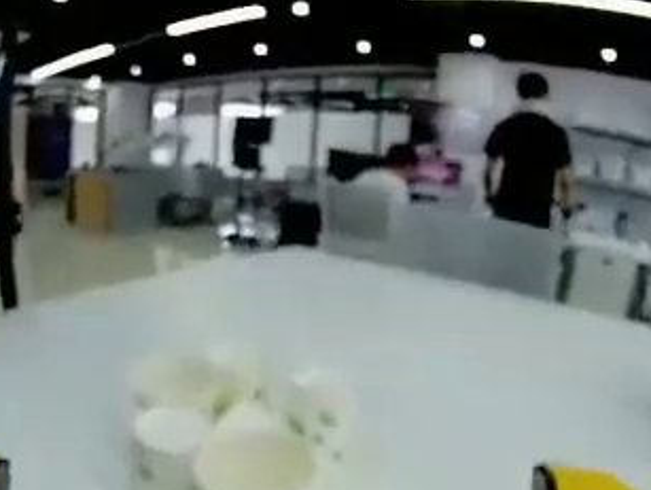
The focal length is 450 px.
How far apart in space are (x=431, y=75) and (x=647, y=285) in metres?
3.80

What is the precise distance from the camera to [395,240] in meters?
1.20

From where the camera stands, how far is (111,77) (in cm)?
534.5

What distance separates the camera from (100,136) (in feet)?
16.81

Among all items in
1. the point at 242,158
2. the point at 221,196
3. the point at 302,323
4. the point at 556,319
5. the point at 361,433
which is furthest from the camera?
the point at 221,196

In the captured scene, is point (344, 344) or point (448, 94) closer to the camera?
point (344, 344)

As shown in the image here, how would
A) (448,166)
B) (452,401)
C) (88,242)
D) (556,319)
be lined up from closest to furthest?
1. (452,401)
2. (556,319)
3. (448,166)
4. (88,242)

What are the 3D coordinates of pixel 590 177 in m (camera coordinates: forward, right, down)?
(4.163, 2.839, -0.744)

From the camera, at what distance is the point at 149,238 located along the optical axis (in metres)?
4.80

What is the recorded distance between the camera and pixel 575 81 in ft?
14.09

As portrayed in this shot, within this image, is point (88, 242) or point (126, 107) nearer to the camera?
point (88, 242)

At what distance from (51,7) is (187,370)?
200.37 inches

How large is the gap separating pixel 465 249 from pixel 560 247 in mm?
249

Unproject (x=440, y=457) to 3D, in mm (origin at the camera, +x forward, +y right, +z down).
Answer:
(380, 113, 195)

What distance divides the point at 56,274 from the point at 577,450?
3735 mm

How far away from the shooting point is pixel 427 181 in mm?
3096

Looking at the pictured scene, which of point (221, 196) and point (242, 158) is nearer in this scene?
point (242, 158)

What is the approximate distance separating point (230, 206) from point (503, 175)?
13.157ft

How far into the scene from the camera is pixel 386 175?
2.48 m

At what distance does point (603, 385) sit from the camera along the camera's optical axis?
549 millimetres

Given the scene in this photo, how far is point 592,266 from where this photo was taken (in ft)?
7.85

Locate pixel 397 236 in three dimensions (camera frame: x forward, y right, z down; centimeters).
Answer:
(120.2, 19.4, -2.4)

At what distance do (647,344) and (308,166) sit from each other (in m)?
5.33
